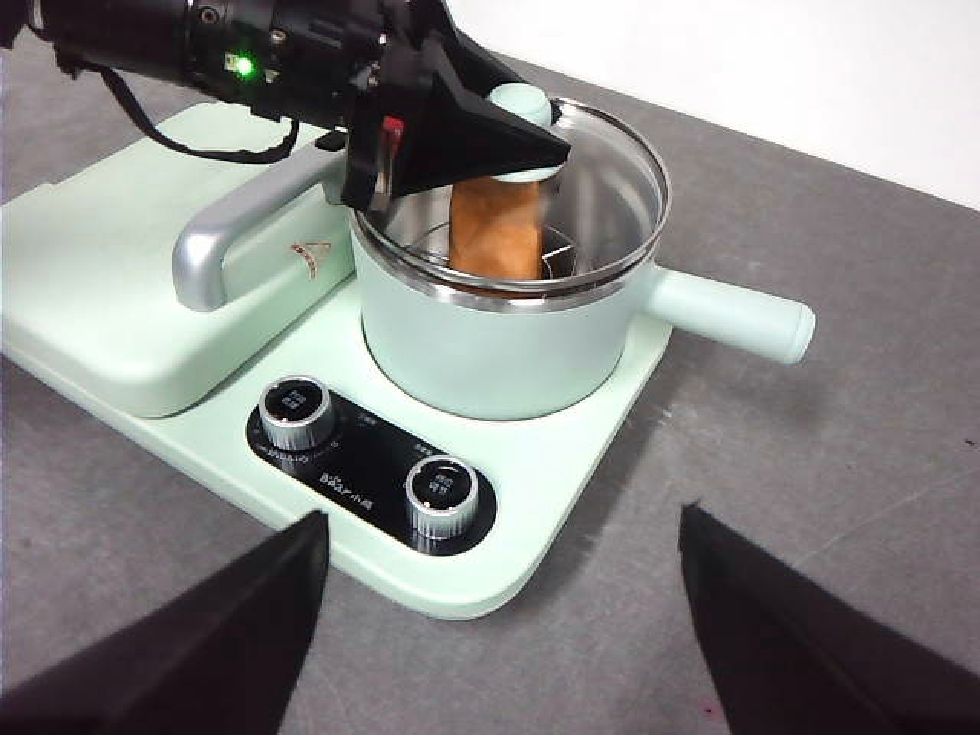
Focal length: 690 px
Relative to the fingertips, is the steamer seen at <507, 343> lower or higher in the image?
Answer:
Higher.
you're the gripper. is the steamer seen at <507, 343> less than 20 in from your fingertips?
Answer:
Yes.
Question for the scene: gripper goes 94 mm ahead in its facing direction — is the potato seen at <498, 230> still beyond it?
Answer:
Yes.
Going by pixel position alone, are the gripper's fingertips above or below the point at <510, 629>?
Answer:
Above.
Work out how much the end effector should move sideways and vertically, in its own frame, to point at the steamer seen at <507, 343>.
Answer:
Right 0.1 in and down 1.2 in.
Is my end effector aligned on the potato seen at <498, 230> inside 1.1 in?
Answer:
Yes.
